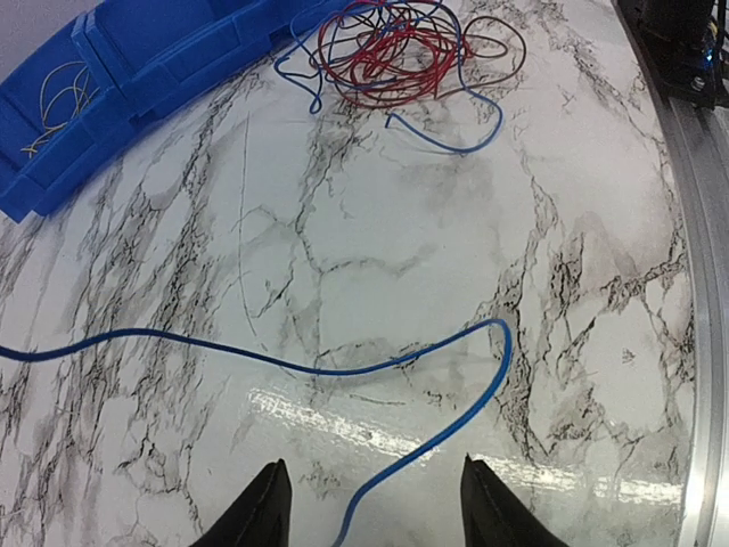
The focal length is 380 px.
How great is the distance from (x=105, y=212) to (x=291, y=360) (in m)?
0.22

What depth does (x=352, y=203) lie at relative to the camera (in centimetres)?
19.9

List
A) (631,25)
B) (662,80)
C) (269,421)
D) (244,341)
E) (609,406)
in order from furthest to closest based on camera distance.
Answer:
(631,25) > (662,80) > (244,341) > (269,421) > (609,406)

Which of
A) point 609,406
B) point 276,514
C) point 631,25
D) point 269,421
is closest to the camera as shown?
point 276,514

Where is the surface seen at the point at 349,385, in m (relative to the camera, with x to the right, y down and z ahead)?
(-0.009, 0.043, 0.154)

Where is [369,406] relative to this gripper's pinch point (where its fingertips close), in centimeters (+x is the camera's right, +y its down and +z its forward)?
(-0.2, -0.3, 5.5)

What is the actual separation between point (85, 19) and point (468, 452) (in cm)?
46.8

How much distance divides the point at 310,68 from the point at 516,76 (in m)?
0.16

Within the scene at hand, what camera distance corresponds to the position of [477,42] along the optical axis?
259 millimetres

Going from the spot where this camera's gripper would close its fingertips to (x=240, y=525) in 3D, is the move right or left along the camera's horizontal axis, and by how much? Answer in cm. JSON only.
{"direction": "left", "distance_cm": 2.7}

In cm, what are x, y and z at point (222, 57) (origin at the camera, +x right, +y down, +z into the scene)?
(-12.9, -19.4, 27.8)

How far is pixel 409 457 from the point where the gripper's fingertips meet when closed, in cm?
4.6

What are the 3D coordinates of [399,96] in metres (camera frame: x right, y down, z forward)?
(0.018, -0.124, 0.237)

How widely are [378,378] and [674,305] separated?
139mm

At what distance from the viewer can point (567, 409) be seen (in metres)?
0.13

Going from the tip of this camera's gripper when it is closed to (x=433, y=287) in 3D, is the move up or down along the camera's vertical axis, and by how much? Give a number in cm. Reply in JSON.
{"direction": "up", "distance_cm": 5.0}

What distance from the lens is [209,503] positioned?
13.9 cm

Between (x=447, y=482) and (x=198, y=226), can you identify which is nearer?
(x=447, y=482)

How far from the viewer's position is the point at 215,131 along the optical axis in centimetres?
26.4

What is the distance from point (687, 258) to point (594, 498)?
123 millimetres

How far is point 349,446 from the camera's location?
0.14 meters

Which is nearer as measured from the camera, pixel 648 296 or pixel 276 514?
pixel 276 514

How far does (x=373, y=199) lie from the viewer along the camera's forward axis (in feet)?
0.65

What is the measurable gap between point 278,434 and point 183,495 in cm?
5.7

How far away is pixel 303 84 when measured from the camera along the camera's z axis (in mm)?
269

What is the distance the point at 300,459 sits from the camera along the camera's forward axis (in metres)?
0.14

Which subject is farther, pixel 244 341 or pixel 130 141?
pixel 130 141
